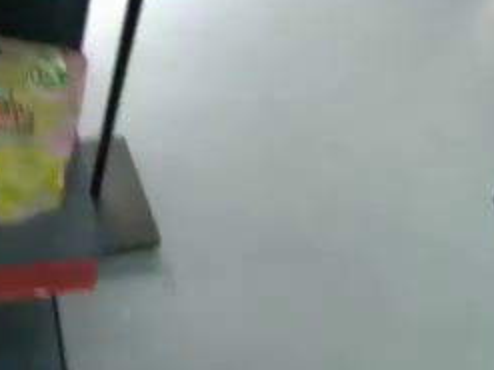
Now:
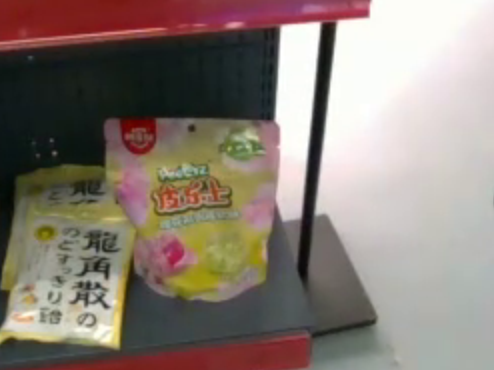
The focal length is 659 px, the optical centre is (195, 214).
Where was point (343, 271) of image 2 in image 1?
[132, 192]
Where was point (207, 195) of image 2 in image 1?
[8, 118]
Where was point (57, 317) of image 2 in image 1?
out of view
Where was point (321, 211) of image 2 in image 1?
[119, 133]
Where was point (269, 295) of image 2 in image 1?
[62, 220]
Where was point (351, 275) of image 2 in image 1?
[141, 198]
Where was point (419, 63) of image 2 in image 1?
out of view
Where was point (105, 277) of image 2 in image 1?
out of view
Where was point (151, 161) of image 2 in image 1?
out of view
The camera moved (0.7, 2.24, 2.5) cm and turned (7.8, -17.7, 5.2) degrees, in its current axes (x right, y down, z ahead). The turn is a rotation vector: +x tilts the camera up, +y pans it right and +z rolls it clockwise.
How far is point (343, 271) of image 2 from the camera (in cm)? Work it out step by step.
Same point in image 1: (132, 192)
Lens distortion: small
With the camera's turn undone = (132, 192) rotated by (-7.8, 17.7, -5.2) degrees = (341, 279)
Parallax in y = 279 - 271 = 8 px, too small to triangulate
Depth by eye ~ 138.2 cm
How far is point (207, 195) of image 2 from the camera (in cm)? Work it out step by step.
Same point in image 1: (8, 118)
Lens distortion: small
With the camera's turn undone = (8, 118) rotated by (-7.8, 17.7, -5.2) degrees = (214, 218)
Parallax in y = 218 - 195 = 23 px
Pixels from centre = 218 - 214 = 4 px
Depth = (focal length * move down - pixels from centre * move ahead) / parallax = (659 * 2.24 - 4 * 2.5) / 23 = (1476.16 - 10) / 23 = 1466.16 / 23 = 63.7 cm
